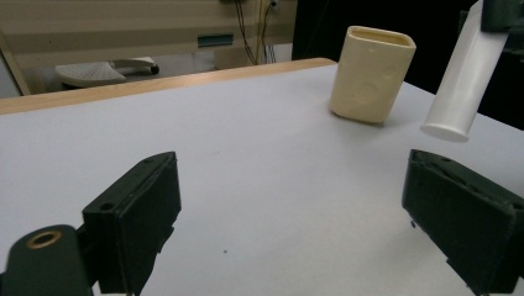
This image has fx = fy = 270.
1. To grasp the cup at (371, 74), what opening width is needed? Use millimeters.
about 82 millimeters
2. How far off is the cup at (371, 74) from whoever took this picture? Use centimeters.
about 33.1 centimeters
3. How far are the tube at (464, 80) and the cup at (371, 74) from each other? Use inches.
about 7.1 inches
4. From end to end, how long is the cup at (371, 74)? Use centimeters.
about 13.1 centimeters
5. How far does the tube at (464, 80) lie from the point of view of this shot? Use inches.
about 6.3 inches
